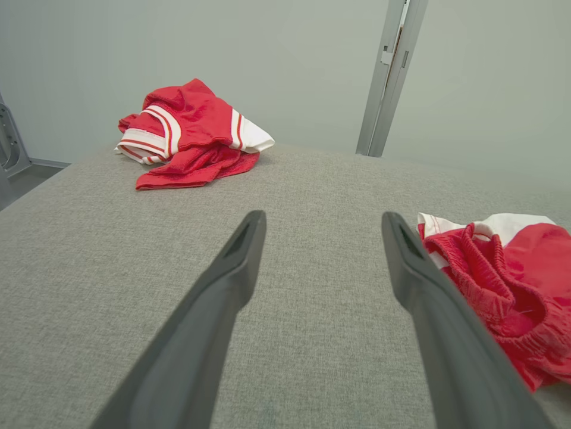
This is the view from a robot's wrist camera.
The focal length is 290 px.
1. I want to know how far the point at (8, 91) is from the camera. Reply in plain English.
It's roughly 794 mm from the lens.
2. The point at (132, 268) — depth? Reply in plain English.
Estimated at 233 mm.
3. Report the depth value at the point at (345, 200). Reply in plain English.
The point at (345, 200) sits about 320 mm away.
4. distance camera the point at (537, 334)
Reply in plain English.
I'd say 154 mm.
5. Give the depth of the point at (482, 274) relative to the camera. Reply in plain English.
It's roughly 190 mm from the lens.
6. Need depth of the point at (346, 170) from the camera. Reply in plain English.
That's 389 mm.
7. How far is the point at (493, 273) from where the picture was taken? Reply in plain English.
It's roughly 183 mm from the lens.
